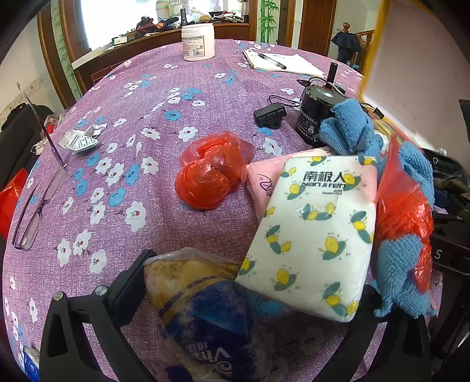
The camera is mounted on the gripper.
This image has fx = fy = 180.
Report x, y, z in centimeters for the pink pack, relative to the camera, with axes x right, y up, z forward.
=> [1.9, 1.6, 11.7]
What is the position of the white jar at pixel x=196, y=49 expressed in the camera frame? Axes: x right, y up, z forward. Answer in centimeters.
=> [-9.6, 37.4, 33.3]
